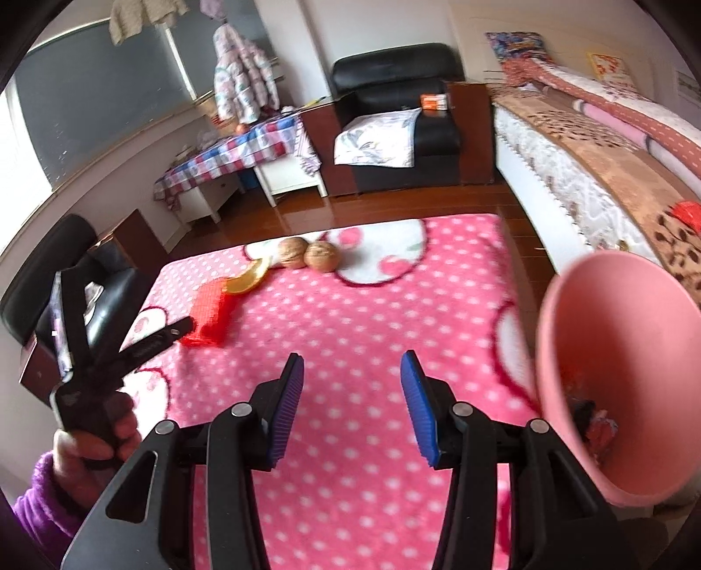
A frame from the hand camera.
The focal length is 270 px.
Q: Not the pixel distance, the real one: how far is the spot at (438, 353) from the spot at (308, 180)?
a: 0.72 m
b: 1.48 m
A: b
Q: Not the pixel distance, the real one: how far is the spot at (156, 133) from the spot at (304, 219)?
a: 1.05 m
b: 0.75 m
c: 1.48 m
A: c
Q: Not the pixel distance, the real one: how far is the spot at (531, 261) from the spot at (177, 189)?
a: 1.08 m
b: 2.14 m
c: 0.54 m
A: b
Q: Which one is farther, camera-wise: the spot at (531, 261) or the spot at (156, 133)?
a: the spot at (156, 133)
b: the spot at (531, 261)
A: a
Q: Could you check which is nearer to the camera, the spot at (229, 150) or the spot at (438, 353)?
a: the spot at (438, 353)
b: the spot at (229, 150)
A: a
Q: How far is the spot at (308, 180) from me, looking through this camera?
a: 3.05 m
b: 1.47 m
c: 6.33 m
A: b
